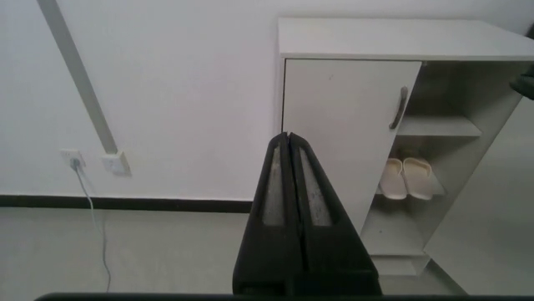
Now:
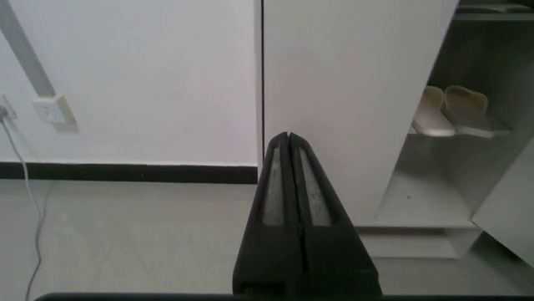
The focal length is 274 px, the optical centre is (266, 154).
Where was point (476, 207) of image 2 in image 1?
[426, 241]
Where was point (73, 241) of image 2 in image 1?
[131, 260]
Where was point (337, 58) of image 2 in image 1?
[326, 165]
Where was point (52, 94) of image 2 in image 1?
[116, 152]
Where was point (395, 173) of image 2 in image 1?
[373, 211]
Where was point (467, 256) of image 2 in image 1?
[423, 274]
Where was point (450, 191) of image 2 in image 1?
[412, 226]
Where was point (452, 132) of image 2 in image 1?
[404, 195]
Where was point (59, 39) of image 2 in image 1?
[127, 118]
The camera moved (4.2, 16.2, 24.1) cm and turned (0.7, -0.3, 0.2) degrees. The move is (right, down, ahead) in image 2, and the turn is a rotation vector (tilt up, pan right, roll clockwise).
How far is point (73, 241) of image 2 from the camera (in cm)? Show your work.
In image 1: (131, 260)
Lens distortion: small
Corrected for the turn = (131, 260) rotated by (-0.7, 0.3, -0.2) degrees = (133, 264)
Parallax in x = 133 - 73 = 60 px
Pixels from centre = 133 - 266 = -133 px
Depth = (focal length * move right - pixels from centre * move ahead) / parallax = (274 * 4.2 - (-133) * 24.1) / 60 = (1150.8 - (-3205.3)) / 60 = 4356.1 / 60 = 72.6 cm
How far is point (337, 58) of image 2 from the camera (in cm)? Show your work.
In image 1: (326, 165)
Lens distortion: small
Corrected for the turn = (326, 165) rotated by (-0.7, 0.3, -0.2) degrees = (328, 168)
Parallax in y = 168 - 58 = 110 px
Pixels from centre = 168 - 154 = 14 px
Depth = (focal length * move down - pixels from centre * move ahead) / parallax = (274 * 16.2 - 14 * 24.1) / 110 = (4438.8 - 337.4) / 110 = 4101.4 / 110 = 37.3 cm
